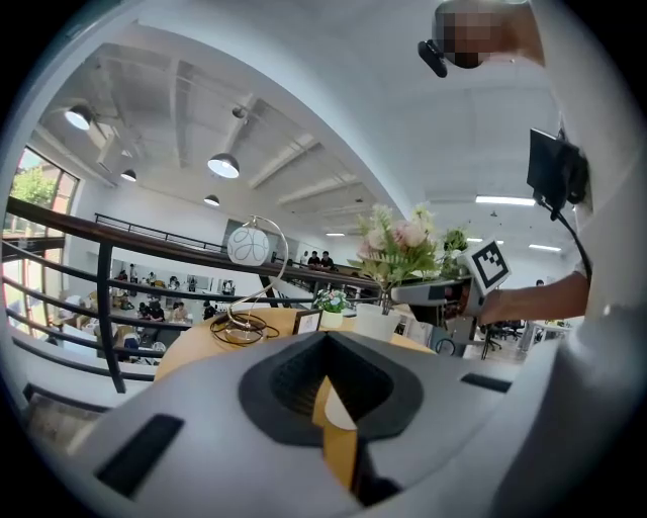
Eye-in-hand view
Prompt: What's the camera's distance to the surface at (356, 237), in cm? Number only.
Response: 645.2

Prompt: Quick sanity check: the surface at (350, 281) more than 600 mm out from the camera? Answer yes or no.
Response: yes

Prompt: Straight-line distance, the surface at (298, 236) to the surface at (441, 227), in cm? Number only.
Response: 558.2

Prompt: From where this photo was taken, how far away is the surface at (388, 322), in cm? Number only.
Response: 20.5

